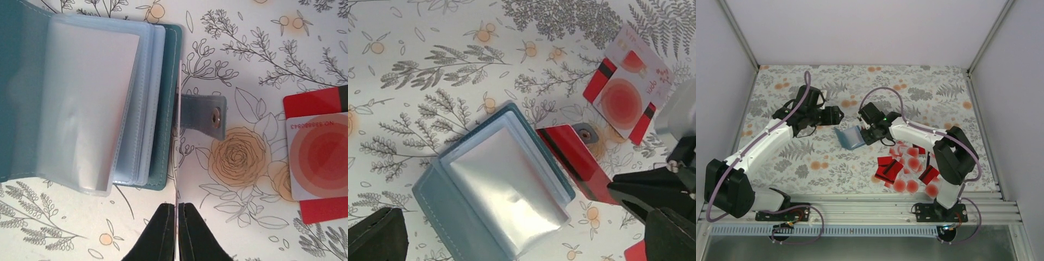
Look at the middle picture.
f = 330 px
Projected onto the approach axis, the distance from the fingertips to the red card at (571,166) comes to 0.165 m.
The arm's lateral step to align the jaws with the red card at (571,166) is 0.040 m right.
